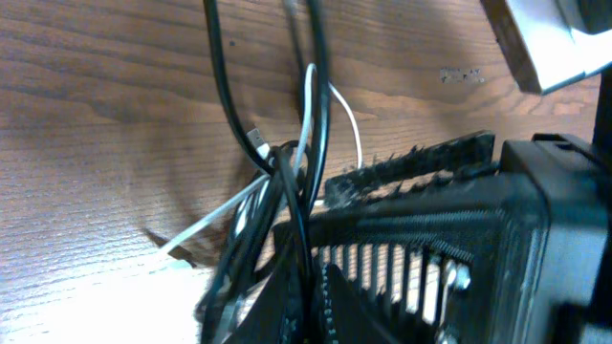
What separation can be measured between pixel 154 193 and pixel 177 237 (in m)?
0.030

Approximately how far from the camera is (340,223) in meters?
0.091

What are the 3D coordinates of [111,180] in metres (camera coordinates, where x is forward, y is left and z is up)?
(0.174, 0.111, -0.004)

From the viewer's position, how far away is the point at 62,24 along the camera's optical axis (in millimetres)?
163

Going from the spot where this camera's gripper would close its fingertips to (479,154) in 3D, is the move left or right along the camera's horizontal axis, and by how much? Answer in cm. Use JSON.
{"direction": "right", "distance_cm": 6.9}

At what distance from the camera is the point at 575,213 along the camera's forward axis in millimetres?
60

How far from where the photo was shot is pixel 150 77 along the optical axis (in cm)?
18.5

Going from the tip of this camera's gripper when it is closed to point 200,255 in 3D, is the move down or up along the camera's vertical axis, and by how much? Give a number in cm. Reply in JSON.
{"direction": "down", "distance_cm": 1.9}

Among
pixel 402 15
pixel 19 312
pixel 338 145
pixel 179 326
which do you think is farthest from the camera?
pixel 402 15

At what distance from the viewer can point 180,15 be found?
0.637 feet

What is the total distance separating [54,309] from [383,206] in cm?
18.1

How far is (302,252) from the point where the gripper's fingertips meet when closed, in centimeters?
1.2

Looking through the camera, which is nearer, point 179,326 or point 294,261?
point 294,261

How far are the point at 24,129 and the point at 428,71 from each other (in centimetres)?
32.4

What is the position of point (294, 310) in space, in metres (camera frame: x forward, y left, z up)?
(0.074, 0.003, -0.033)

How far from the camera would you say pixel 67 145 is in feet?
0.536

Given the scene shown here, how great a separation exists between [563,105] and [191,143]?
1.872 ft

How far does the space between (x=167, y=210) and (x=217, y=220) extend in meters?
0.031

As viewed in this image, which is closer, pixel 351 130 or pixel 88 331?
pixel 88 331

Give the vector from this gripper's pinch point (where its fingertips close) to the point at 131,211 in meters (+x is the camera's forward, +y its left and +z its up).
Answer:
(0.083, 0.101, 0.011)

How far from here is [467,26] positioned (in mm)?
356

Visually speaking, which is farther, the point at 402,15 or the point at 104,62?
the point at 402,15

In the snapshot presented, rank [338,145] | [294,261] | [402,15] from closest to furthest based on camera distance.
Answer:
[294,261], [338,145], [402,15]

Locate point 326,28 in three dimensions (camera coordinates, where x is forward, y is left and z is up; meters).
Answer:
(0.252, -0.015, 0.117)

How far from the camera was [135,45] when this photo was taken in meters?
0.181

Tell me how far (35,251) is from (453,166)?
204 mm

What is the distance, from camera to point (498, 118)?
387mm
